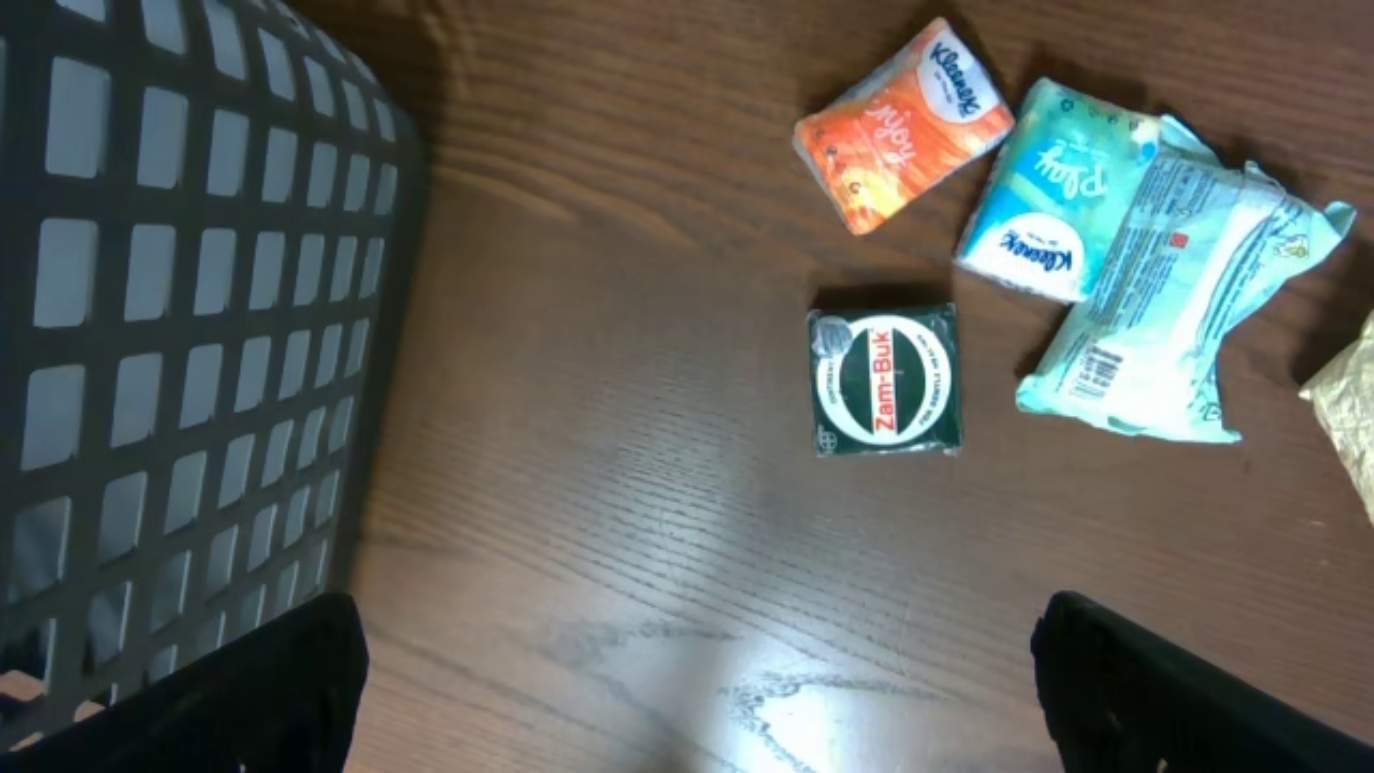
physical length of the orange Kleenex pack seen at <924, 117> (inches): 2.9
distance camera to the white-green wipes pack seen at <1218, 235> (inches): 10.0
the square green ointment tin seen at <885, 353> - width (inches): 2.4
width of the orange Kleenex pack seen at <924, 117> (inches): 1.9
